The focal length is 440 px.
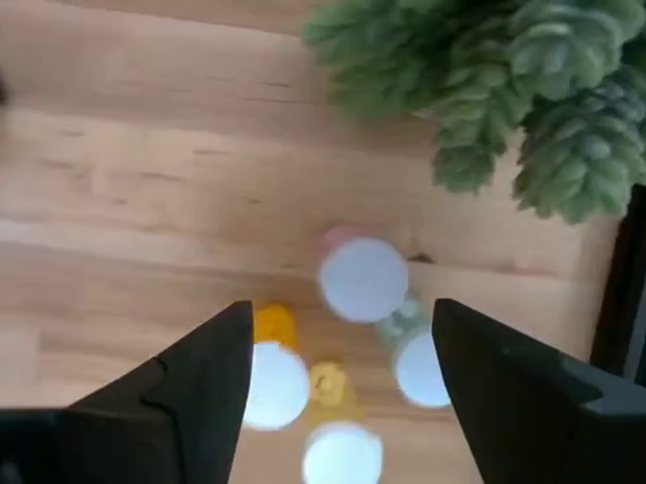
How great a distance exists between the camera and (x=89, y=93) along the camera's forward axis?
182 mm

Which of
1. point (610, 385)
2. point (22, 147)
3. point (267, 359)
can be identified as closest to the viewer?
point (610, 385)

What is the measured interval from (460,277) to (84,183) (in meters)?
0.18

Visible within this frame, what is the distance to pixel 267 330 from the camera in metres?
0.17

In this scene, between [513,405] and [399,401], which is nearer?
[513,405]

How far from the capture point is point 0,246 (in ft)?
0.61

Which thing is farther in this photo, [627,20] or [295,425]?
[295,425]

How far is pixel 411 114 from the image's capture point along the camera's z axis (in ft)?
0.65

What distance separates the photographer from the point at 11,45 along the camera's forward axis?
0.17m

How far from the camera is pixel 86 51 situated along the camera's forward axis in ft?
0.59

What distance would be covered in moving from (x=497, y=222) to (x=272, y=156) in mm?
109

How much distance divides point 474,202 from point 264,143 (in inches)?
3.95

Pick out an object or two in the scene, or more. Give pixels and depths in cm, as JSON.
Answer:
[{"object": "fuzzy green plant", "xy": [516, 93], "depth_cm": 9.2}]

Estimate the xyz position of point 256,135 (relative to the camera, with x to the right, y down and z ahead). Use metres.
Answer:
(-0.029, -0.047, 0.192)

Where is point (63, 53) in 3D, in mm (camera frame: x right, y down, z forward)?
(-109, -79, 178)

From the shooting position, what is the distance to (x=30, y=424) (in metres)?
0.03

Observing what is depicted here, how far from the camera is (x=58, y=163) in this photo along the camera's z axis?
0.18 m

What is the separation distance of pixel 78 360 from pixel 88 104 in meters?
0.12
